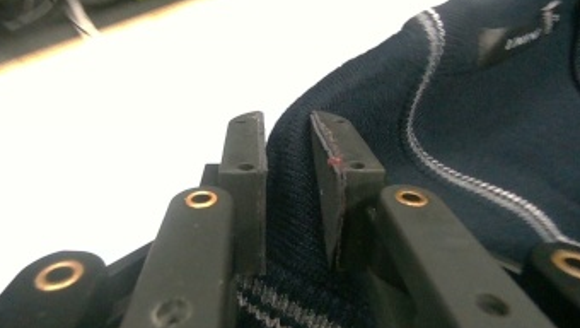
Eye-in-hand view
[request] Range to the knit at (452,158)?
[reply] About 180 mm
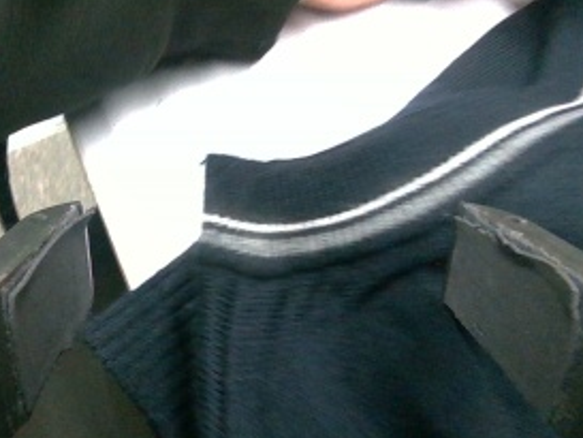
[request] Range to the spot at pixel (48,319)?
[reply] About 78 mm
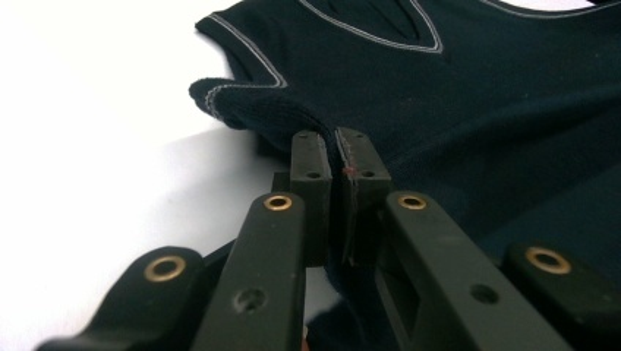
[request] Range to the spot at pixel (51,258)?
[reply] About 149 mm
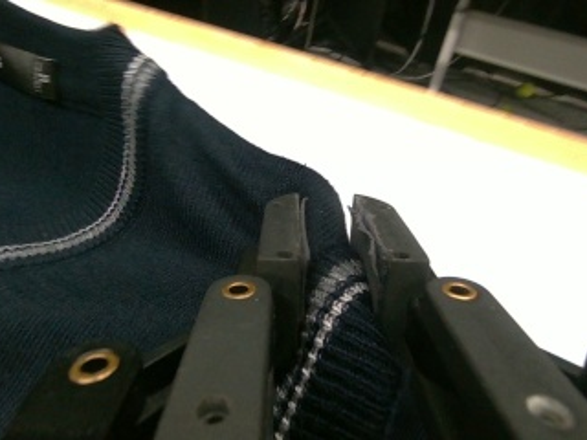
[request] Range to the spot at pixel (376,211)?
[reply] About 102 mm
